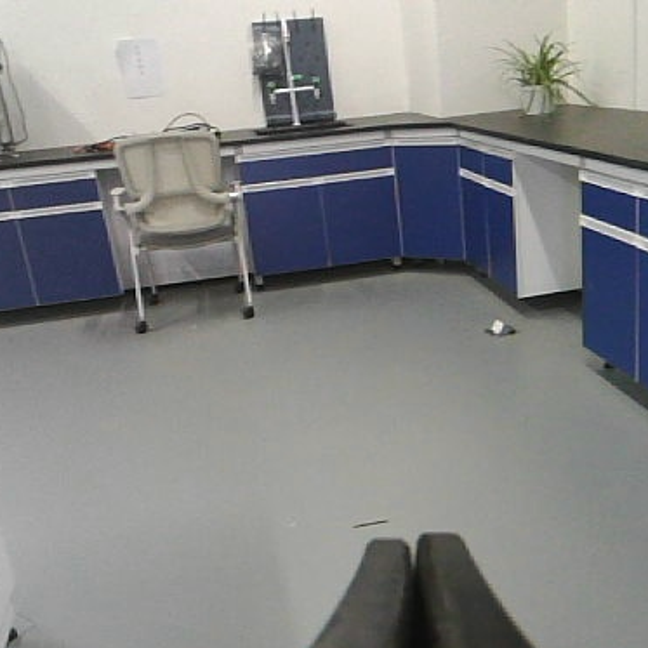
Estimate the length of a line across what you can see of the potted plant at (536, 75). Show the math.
Real size: about 27.9 cm
Edge pixels: (514, 83), (575, 64)
Size in the image = sqrt((575 - 514)^2 + (83 - 64)^2) = 64 px
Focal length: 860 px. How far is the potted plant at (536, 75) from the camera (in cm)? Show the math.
Distance from the camera = focal length * real size / size in the image = 860 * 27.9 / 64 = 374.9 cm
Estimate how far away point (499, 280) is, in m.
3.65
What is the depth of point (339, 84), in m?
4.36
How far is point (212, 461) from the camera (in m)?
2.48
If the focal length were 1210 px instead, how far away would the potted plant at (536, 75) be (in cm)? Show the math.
Distance from the camera = focal length * real size / size in the image = 1210 * 27.9 / 64 = 527.5 cm
